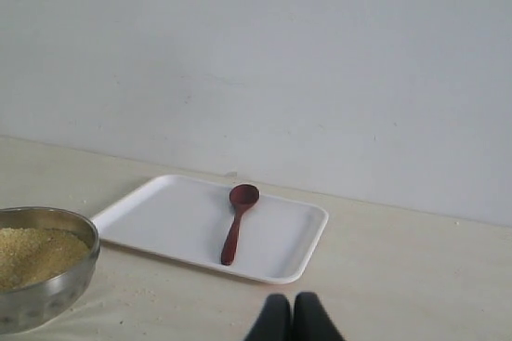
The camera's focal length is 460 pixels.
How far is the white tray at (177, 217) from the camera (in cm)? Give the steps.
Real size ≈ 26.1 cm
Opposite edges: (114, 204), (313, 249)
Size in pixels = sqrt((313 - 114)^2 + (249 - 204)^2) = 204 px
Distance = focal length * real size / size in pixels = 460 * 26.1 / 204 = 58.9 cm
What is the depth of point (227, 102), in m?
0.678
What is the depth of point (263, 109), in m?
0.670
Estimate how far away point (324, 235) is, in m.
0.596
